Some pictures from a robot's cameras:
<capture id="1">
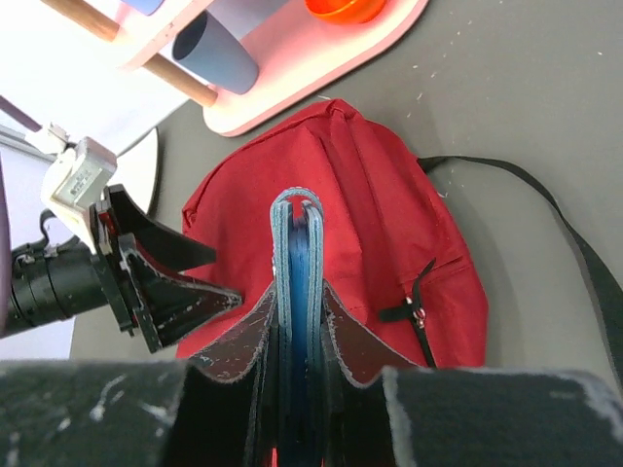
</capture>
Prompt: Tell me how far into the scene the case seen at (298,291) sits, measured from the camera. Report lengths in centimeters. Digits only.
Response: 10.9

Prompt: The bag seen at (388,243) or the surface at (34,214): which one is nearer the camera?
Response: bag seen at (388,243)

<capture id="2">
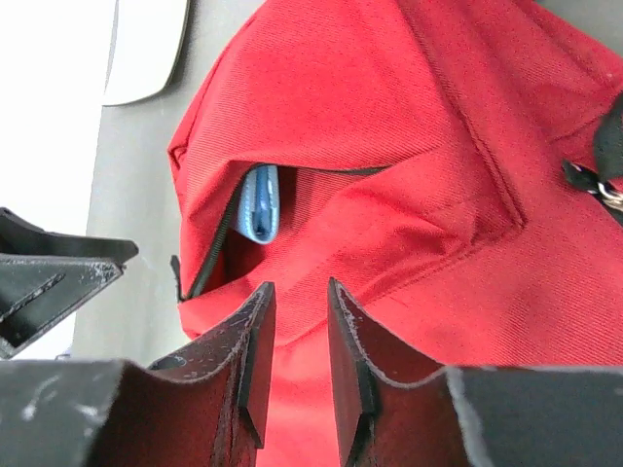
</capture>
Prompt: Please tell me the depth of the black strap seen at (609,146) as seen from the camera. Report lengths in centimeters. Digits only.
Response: 15.8

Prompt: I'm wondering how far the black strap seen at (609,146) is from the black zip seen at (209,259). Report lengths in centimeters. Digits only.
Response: 21.0

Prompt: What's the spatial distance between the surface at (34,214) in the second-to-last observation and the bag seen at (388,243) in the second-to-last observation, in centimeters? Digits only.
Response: 86.3

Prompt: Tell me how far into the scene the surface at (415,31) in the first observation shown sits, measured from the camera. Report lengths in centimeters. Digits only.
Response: 44.1

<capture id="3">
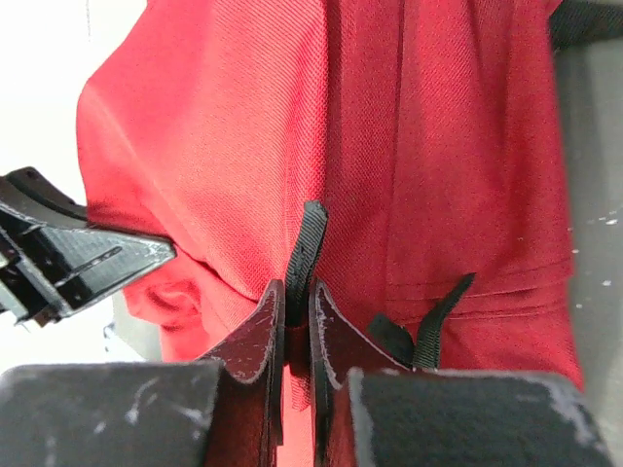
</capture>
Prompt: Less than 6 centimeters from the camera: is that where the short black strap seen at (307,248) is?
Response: no

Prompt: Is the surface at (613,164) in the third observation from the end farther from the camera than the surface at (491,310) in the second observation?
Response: yes

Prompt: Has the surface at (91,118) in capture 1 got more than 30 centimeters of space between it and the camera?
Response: yes

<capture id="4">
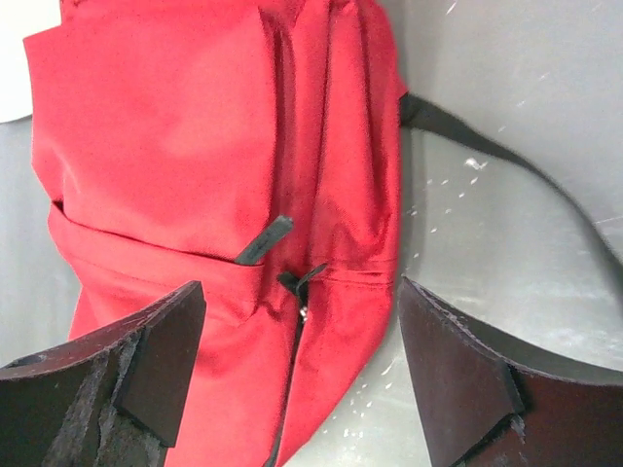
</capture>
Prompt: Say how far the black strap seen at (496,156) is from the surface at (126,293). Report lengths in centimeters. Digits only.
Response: 25.9

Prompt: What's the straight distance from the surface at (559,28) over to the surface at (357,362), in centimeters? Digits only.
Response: 23.9

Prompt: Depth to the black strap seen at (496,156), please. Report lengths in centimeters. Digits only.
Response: 23.6

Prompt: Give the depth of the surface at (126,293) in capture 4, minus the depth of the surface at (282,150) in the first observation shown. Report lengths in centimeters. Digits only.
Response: -9.7

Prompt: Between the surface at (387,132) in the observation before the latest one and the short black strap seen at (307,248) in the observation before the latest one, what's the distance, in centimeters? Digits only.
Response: 6.3

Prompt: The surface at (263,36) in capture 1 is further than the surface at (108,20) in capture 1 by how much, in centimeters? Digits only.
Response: 8.7

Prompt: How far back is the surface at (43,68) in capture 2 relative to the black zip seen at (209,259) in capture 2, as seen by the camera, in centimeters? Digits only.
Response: 43.5

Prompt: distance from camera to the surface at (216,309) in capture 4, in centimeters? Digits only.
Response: 24.3

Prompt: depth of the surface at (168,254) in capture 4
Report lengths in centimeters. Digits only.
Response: 23.8

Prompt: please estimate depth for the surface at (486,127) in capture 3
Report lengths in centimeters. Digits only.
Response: 16.2

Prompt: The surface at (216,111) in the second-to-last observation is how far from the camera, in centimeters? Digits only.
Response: 16.2

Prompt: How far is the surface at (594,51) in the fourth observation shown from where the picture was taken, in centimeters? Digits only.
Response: 21.1

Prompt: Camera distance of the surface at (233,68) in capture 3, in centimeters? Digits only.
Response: 15.0

